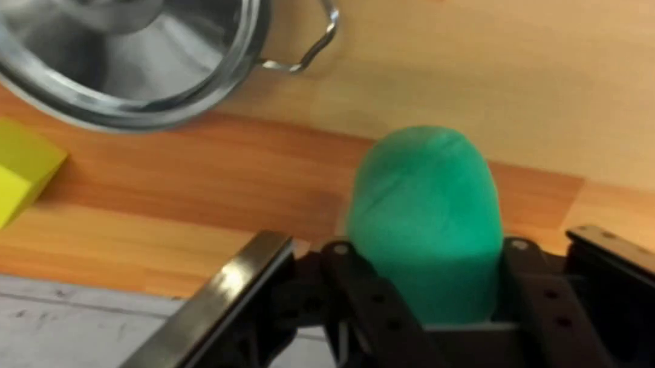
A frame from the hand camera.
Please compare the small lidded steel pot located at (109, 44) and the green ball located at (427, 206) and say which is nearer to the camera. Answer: green ball
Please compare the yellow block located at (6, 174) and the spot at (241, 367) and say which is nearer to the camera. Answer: spot at (241, 367)
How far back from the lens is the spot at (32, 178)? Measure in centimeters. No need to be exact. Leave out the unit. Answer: 18
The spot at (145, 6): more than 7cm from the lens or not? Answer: Yes
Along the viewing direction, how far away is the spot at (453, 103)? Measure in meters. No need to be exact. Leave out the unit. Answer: 0.18
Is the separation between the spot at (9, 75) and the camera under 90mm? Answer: No
